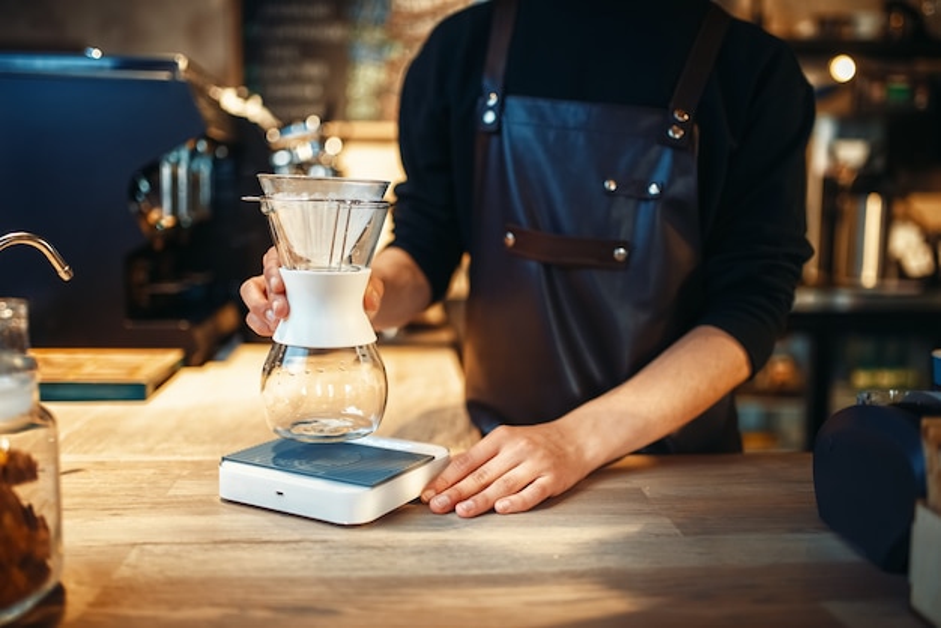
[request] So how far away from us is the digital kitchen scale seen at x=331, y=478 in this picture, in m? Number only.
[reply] 1.21
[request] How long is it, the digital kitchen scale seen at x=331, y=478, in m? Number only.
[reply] 0.19
